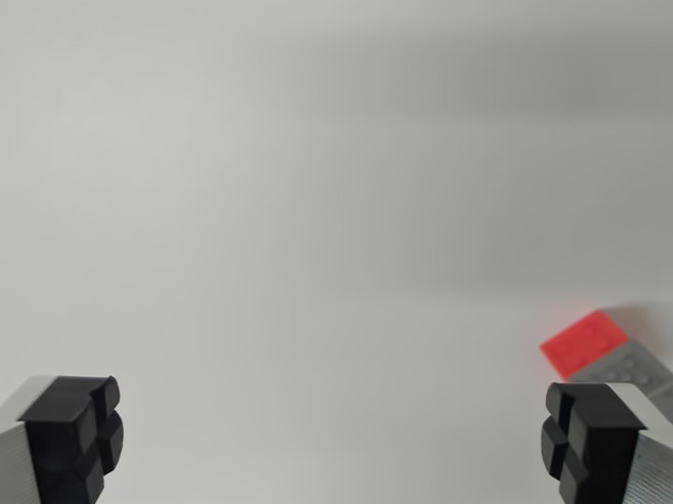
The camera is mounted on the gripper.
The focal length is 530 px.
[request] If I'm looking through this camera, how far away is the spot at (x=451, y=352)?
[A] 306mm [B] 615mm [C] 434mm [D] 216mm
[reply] C
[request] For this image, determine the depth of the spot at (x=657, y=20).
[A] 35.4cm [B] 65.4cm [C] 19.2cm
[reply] A
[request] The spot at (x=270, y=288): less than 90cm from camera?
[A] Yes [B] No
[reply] A
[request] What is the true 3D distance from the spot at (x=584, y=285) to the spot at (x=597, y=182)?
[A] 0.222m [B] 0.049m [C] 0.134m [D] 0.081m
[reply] D
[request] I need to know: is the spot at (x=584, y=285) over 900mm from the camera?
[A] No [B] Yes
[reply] A
